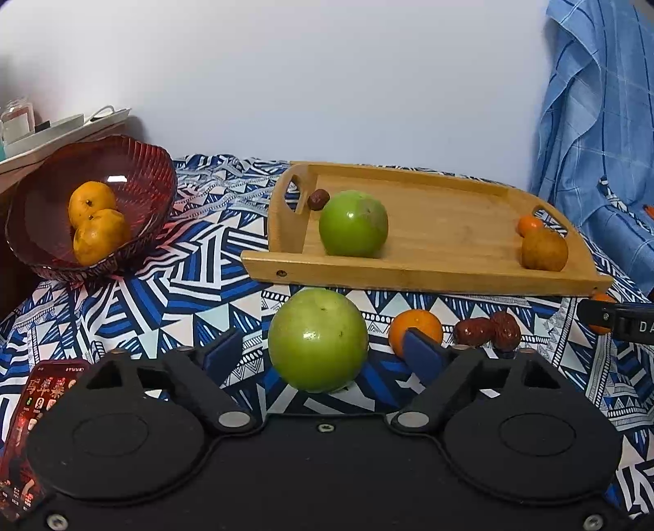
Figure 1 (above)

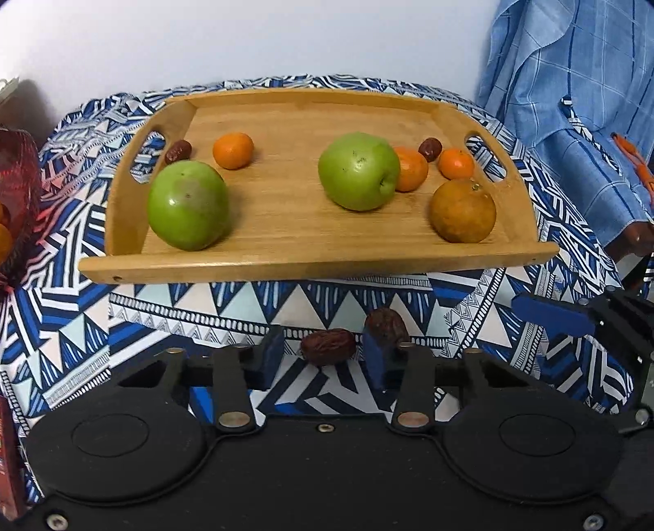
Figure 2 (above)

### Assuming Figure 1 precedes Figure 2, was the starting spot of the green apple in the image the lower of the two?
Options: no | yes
yes

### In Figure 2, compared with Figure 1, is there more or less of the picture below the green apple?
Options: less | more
more

